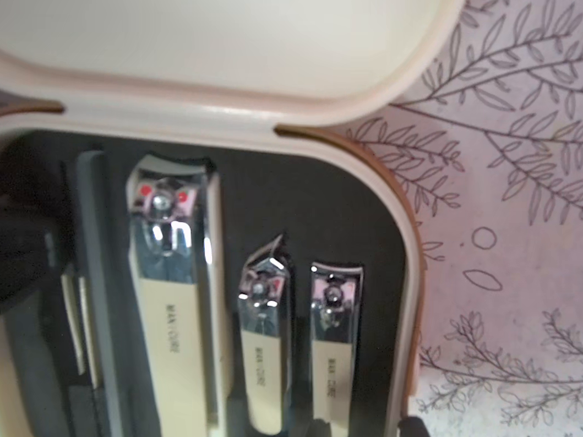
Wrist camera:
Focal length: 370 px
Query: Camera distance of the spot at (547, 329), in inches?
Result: 3.6 inches
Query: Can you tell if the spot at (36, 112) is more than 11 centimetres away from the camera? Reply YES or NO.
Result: NO
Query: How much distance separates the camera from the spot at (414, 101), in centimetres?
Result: 8.5 centimetres
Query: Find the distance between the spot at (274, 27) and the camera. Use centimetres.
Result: 7.0 centimetres
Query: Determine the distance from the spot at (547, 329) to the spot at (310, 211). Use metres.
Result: 0.074 metres
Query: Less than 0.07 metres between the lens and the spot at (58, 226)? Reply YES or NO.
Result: NO
